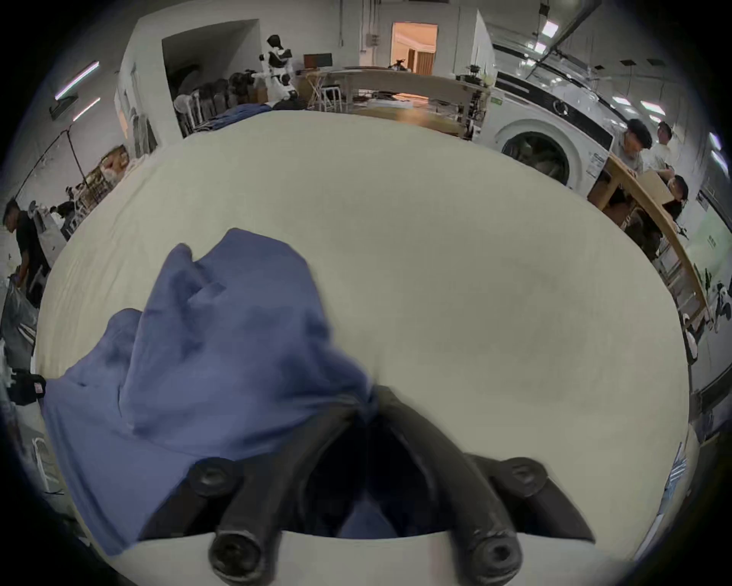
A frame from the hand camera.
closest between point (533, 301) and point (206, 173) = Point (533, 301).
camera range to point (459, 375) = 11.5 centimeters.
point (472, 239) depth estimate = 18.6 centimeters.
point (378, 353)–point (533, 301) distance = 14.2 centimeters.
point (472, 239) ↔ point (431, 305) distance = 9.2 centimeters.
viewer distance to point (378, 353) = 11.6 centimeters.
